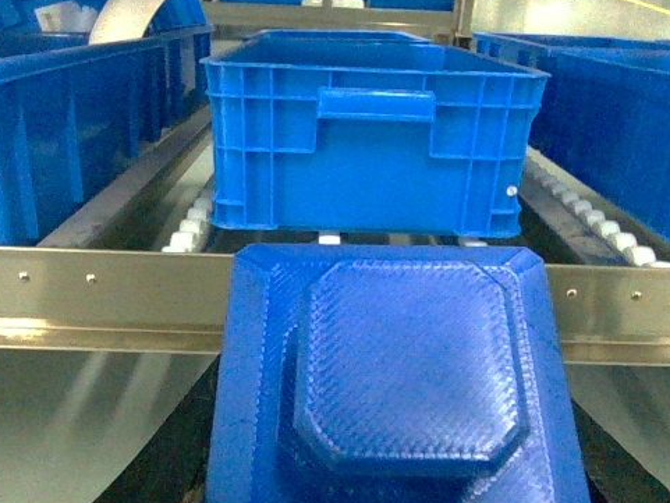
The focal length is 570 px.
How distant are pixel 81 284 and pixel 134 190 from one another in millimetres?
174

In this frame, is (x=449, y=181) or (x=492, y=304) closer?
(x=492, y=304)

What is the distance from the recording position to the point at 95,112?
62.8 centimetres

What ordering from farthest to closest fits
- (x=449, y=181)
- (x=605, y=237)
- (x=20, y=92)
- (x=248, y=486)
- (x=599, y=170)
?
(x=599, y=170) → (x=605, y=237) → (x=449, y=181) → (x=20, y=92) → (x=248, y=486)

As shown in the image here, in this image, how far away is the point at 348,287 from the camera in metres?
0.069

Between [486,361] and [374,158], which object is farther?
[374,158]

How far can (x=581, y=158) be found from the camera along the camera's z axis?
780 millimetres

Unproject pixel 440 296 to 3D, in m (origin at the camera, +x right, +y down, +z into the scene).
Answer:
(0.013, 0.005, 0.069)

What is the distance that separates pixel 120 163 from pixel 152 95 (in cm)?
15.7

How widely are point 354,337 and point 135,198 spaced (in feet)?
1.913

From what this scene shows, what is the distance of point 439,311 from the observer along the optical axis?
6.8 centimetres

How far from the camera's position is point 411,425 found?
62mm

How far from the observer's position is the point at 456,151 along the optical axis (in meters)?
0.525

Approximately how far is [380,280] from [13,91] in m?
0.495

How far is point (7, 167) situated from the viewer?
47.5 cm

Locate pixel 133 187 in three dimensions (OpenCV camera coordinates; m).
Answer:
(-0.227, -0.073, 0.630)

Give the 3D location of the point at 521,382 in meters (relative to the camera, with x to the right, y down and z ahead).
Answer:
(0.022, 0.015, 0.066)

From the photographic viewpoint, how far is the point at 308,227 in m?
0.562

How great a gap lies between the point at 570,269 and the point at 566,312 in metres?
0.043

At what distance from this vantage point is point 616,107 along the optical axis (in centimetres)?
68.0

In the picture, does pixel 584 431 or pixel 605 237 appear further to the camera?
pixel 605 237

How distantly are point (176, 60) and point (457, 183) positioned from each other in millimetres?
649

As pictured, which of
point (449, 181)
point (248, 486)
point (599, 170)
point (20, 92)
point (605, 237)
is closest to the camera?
point (248, 486)
